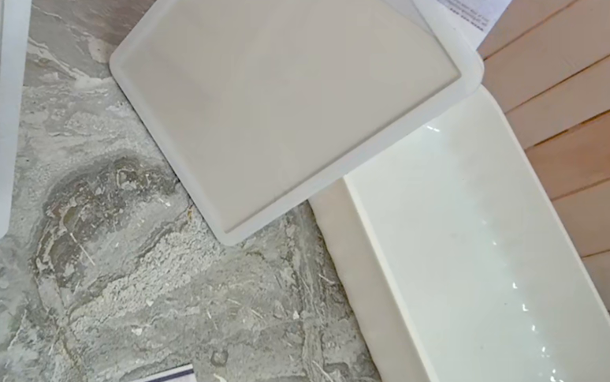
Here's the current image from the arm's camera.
the large shallow white tray near (495, 273) distance to camera = 57.7 centimeters.
the spot at (181, 24) camera range = 34.2 centimeters.
depth of the spot at (425, 49) = 29.0 centimeters.
